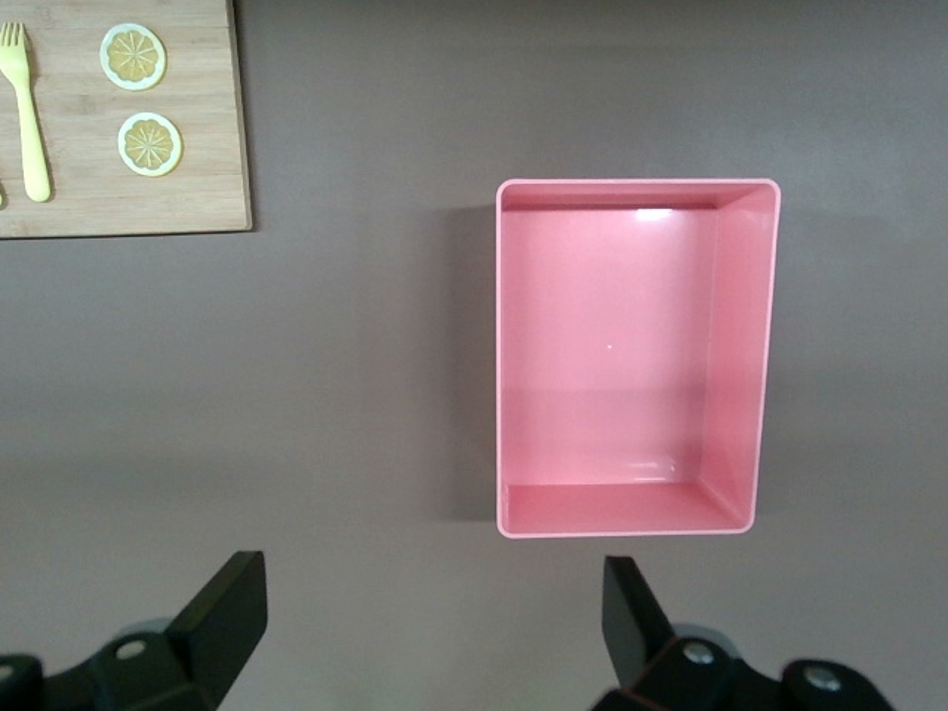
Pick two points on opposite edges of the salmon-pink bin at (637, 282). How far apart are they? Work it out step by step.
Actual span ≈ 25.7 cm
Edges: (496, 358), (766, 358)
Span in the image = 766 - 496 = 270 px
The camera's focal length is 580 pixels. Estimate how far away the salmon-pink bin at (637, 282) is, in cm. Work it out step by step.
Depth = focal length * actual span / span in the image = 580 * 25.7 / 270 = 55.2 cm
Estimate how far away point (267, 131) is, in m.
0.563
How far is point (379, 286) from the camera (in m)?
0.591
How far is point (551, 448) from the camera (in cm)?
62.2
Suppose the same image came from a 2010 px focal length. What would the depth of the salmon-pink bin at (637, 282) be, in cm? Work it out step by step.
Depth = focal length * actual span / span in the image = 2010 * 25.7 / 270 = 191.3 cm
